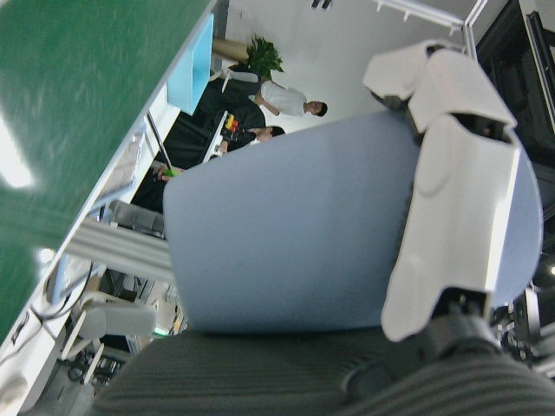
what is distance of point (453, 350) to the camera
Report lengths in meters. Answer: 0.088
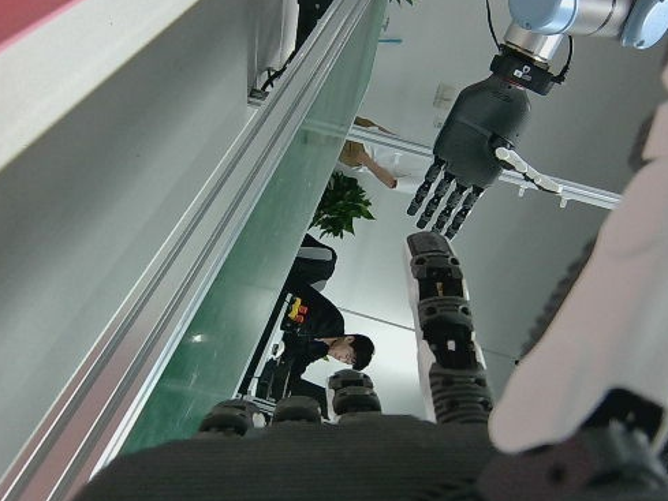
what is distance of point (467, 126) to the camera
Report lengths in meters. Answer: 0.748
